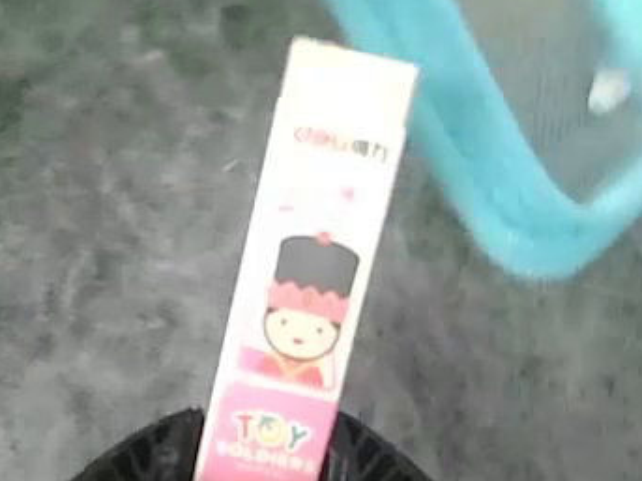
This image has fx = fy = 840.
[request] Is the camera closer to the point at (322, 38) than to the point at (367, 100)?
[reply] no
[request] From the camera's viewpoint, is the point at (309, 176) closer in than the point at (12, 244)?
[reply] yes
[request] What is the depth value of the point at (261, 371) (cm)?
[reply] 11.2 cm
[request] Is it the point at (175, 118) or the point at (365, 182) that's closer to the camera?
[reply] the point at (365, 182)
[request] Let me check the distance from the point at (261, 371) to the point at (367, 100). (Unit: cm)
[reply] 3.8 cm
[request] what is distance between the point at (12, 244) and the point at (175, 118)
(Unit: cm)
[reply] 4.3 cm
